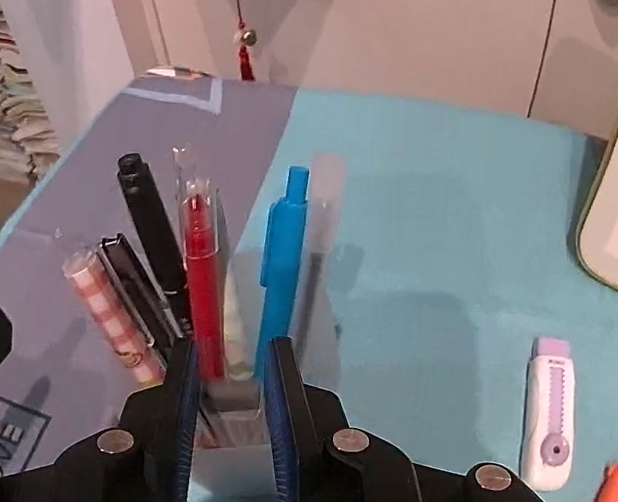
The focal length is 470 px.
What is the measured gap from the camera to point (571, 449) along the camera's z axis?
186 mm

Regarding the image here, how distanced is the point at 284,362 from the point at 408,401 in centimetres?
13.4

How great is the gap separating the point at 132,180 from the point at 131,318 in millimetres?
41

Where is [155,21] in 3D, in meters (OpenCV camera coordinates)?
(-0.213, -0.331, 0.591)

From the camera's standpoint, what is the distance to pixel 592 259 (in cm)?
25.4

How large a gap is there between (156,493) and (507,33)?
56.7 cm

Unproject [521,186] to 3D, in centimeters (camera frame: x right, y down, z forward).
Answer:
(15.2, -4.3, 30.7)

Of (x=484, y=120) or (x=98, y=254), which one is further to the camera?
(x=484, y=120)

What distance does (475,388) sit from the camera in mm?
223

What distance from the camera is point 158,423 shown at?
0.274ft

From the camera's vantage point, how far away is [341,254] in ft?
0.906

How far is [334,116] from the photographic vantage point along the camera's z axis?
357 mm

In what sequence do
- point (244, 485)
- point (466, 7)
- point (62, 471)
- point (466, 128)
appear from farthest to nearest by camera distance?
point (466, 7) > point (466, 128) > point (244, 485) > point (62, 471)

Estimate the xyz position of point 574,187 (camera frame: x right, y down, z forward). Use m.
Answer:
(0.199, -0.043, 0.306)

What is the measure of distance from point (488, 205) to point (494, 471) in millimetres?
249

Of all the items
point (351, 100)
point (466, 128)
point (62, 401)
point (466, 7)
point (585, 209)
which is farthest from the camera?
point (466, 7)

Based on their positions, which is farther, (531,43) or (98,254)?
(531,43)

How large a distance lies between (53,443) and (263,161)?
0.229 metres

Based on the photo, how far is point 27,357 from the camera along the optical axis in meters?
0.231

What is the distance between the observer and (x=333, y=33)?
1.795ft

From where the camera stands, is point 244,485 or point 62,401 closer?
point 244,485

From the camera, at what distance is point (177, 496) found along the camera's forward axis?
0.069 meters
